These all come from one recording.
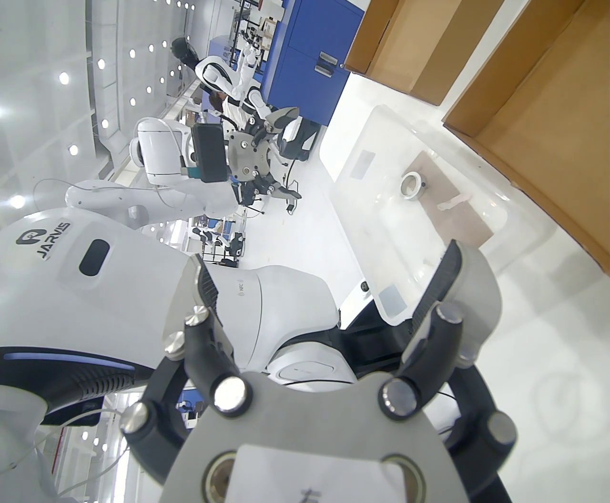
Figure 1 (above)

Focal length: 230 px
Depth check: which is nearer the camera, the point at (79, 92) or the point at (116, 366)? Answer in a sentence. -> For the point at (79, 92) versus the point at (116, 366), closer to the camera is the point at (116, 366).
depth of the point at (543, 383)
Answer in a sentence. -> Relative to the camera, the point at (543, 383) sits at a depth of 0.22 metres.
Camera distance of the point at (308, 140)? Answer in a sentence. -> From the look of it, the point at (308, 140) is 2.58 metres from the camera.
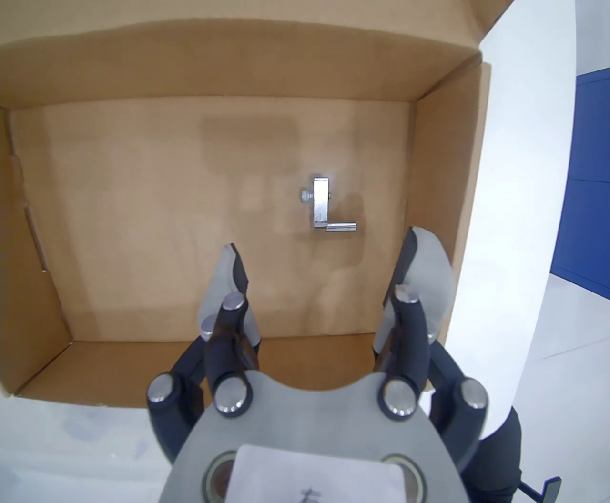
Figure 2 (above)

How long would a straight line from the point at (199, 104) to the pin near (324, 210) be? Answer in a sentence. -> As the crow flies, the point at (199, 104) to the pin near (324, 210) is 0.11 metres.
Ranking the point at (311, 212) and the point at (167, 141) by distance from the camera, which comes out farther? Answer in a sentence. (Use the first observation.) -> Between the point at (311, 212) and the point at (167, 141), the more distant from the lens is the point at (311, 212).
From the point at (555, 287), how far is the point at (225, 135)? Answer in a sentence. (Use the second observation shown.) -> The 3D distance between the point at (555, 287) and the point at (225, 135) comes to 1.63 metres.
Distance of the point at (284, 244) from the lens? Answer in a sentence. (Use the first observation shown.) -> The estimated depth of the point at (284, 244) from the camera is 2.73 metres.
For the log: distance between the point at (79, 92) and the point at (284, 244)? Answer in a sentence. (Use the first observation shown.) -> The estimated distance from the point at (284, 244) to the point at (79, 92) is 4.12 metres.
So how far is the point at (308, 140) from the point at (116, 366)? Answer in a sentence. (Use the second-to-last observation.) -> Between the point at (308, 140) and the point at (116, 366), the distance is 2.65 metres.
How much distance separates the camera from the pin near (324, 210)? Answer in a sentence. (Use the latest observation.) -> The pin near (324, 210) lies at roughly 0.16 metres from the camera.
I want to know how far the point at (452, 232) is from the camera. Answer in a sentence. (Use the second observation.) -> The image puts the point at (452, 232) at a depth of 0.13 metres.
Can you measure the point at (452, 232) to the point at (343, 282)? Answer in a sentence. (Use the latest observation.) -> A string stretched from the point at (452, 232) to the point at (343, 282) would measure 0.10 metres.
